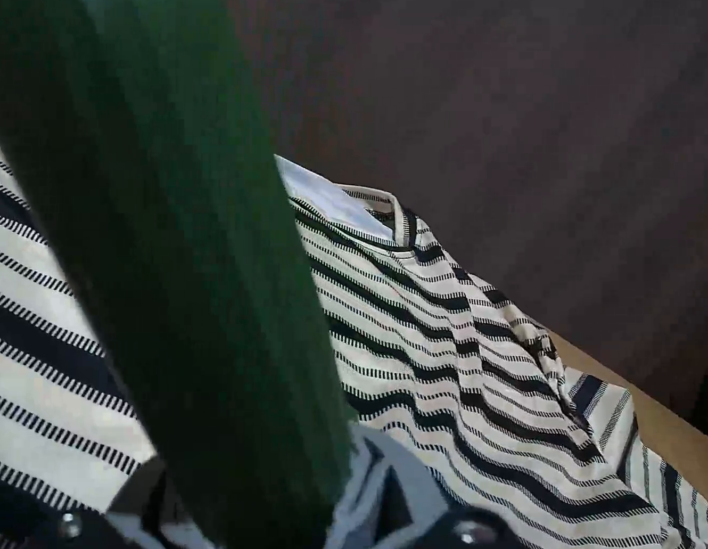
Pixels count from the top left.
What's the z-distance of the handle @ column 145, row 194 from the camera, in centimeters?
around 5.8cm
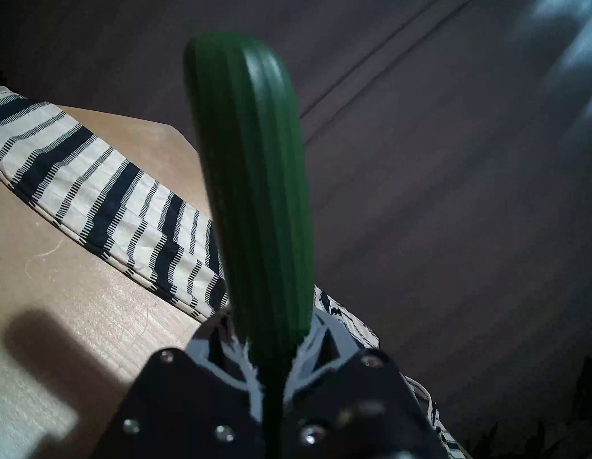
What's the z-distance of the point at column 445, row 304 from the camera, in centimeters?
around 107.5cm
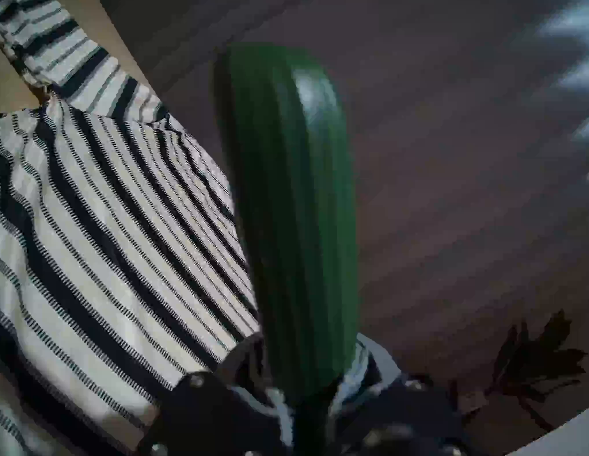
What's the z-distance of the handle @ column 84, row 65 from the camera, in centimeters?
around 27.1cm
